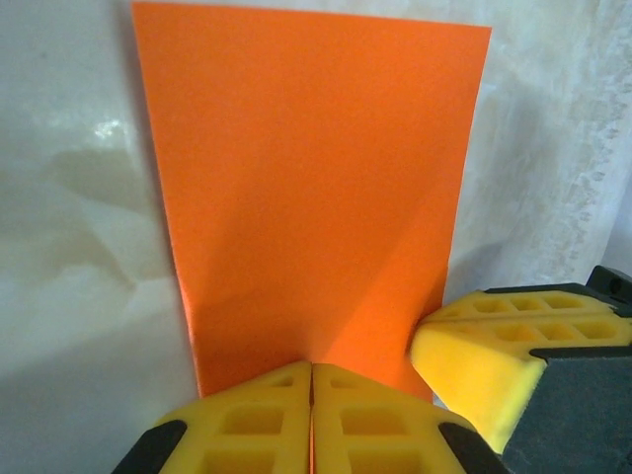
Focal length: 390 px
Q1. What left/right and up/down correction puts the orange paper @ 312,130 dead ahead of the jaws, in metres? Reply in plain English.
A1. Just 0.000m to the left and 0.058m up.

Q2. How far does the hand need to go straight ahead to be even with the orange paper @ 312,130, in metres? Reply in plain English.
A2. 0.007m or so.

